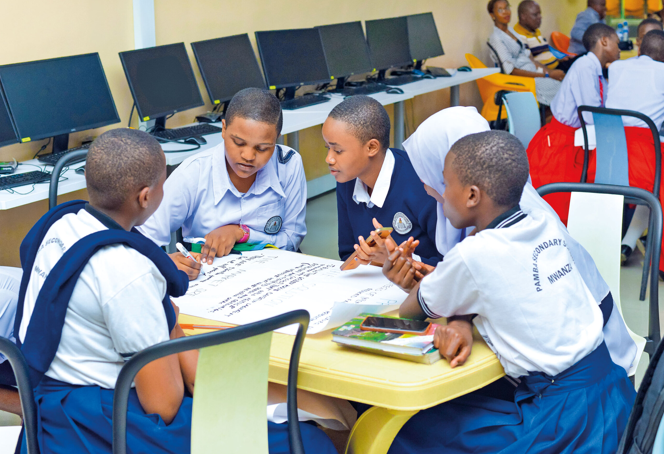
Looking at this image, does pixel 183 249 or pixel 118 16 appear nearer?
pixel 183 249

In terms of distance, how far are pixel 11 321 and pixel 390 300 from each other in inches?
37.9

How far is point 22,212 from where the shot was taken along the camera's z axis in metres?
2.95

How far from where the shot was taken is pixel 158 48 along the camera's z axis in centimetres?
322

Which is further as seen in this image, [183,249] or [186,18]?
[186,18]

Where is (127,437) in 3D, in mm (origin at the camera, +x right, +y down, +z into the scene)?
(-339, 349, 1073)

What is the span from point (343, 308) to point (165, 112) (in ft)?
7.31

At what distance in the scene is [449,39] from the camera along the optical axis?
20.7 ft

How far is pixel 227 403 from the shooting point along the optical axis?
1.02 metres

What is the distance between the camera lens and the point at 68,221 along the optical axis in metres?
1.15

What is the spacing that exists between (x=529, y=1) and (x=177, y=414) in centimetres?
678

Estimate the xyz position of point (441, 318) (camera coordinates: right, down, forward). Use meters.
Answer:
(0.23, 0.19, 1.38)

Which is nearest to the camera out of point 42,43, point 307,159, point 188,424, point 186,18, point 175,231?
point 188,424

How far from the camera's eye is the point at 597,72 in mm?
3866

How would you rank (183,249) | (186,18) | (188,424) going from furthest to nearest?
1. (186,18)
2. (183,249)
3. (188,424)

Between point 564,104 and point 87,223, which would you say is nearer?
point 87,223

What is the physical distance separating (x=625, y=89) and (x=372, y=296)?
8.74 feet

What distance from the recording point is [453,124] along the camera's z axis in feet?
5.13

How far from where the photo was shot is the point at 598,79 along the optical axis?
3917 millimetres

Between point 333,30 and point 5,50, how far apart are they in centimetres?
226

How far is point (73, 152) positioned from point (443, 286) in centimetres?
134

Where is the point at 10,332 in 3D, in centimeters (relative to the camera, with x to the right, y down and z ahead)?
(-81, 27, 163)

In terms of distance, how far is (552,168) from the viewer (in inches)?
147
